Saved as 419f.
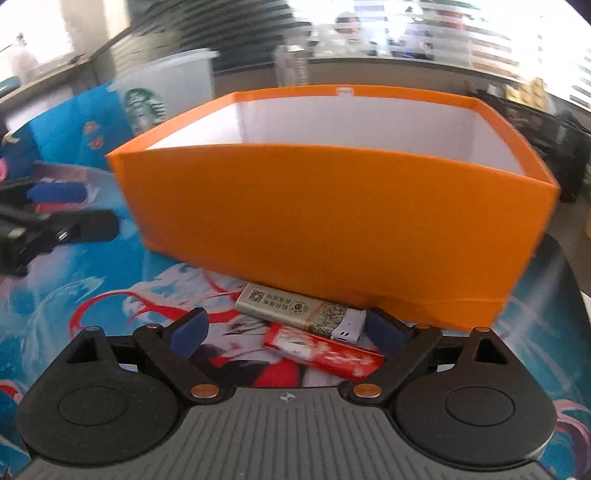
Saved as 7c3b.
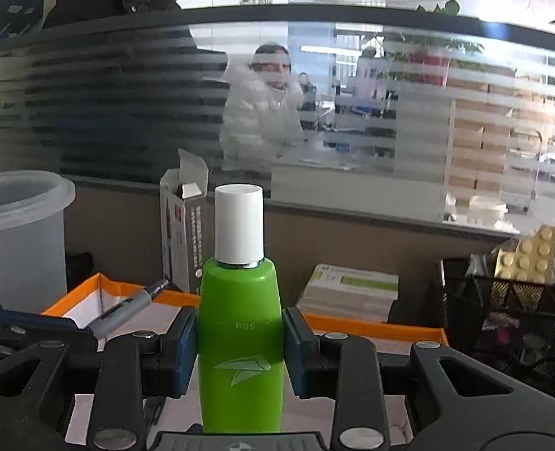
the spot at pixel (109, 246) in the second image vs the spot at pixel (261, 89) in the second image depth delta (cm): 11.1
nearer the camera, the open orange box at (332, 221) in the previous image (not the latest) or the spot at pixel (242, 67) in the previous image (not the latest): open orange box at (332, 221) in the previous image (not the latest)
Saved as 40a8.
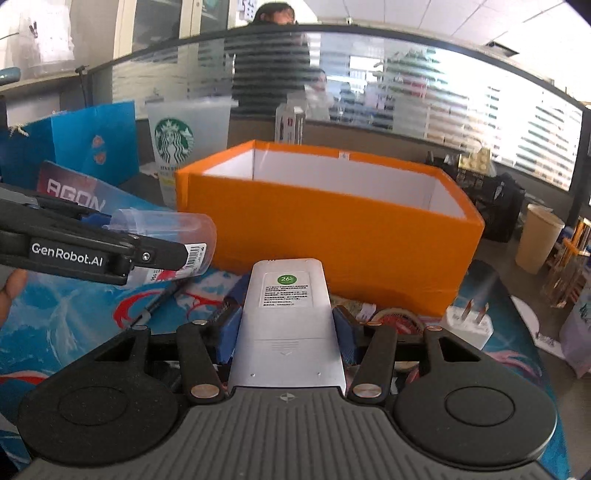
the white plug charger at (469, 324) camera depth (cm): 15.3
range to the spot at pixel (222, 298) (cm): 25.0
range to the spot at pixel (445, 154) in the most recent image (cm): 45.0
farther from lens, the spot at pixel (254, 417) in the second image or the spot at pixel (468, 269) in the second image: spot at pixel (468, 269) in the second image
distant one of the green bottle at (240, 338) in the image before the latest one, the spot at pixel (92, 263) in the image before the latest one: spot at pixel (92, 263) in the image before the latest one
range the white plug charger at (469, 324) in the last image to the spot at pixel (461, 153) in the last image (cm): 43.6
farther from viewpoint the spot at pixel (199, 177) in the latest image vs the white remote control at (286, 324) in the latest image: spot at pixel (199, 177) in the latest image
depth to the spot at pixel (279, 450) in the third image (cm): 4.0
